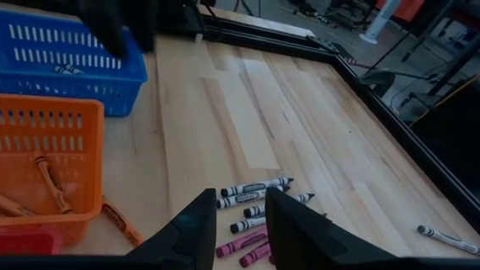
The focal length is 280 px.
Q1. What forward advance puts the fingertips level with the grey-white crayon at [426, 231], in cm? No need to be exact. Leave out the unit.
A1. 17

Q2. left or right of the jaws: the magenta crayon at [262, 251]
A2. right

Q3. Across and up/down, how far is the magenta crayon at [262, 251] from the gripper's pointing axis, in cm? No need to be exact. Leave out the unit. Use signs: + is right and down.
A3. [3, 11]

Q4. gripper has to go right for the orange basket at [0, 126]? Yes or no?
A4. No

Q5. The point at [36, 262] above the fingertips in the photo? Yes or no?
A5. No

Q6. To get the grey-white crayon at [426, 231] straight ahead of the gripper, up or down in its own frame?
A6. down

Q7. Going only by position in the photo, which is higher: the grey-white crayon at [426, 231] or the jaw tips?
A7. The jaw tips

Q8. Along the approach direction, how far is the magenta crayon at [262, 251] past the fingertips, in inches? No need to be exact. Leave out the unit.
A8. 4

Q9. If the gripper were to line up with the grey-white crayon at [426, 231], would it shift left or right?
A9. right

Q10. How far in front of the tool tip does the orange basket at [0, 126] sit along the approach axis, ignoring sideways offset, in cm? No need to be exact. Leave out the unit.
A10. 12

